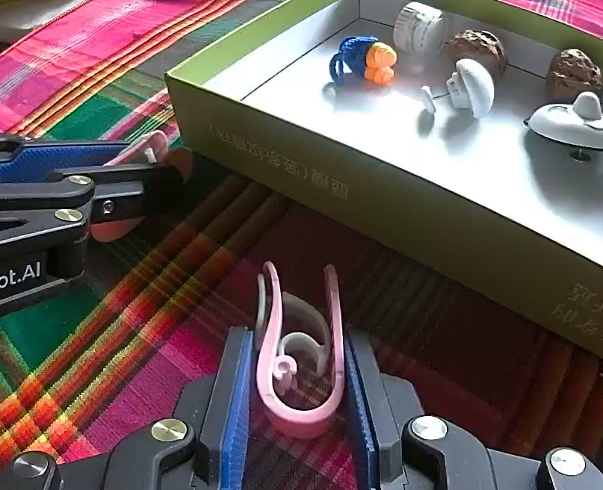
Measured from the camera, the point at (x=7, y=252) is 8 centimetres away.
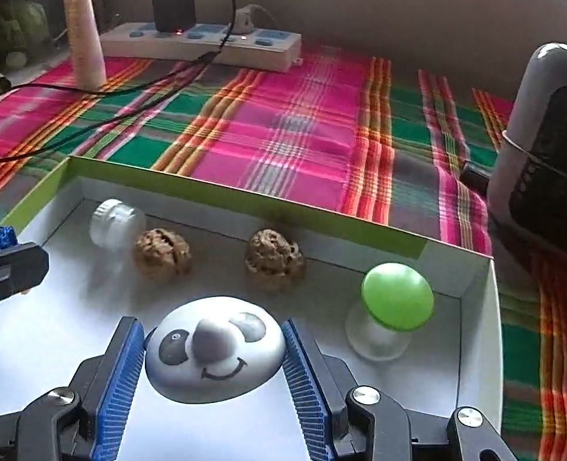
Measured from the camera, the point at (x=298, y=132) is 27 centimetres away.
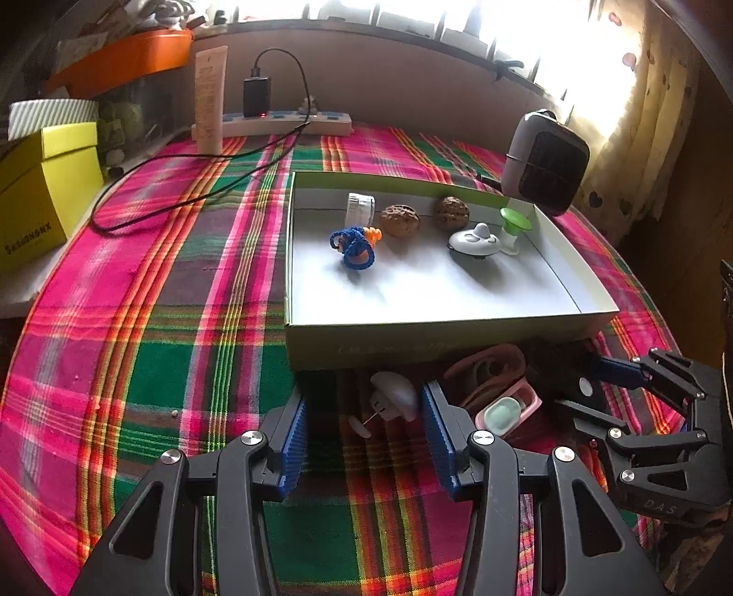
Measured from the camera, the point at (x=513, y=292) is 20 centimetres away.
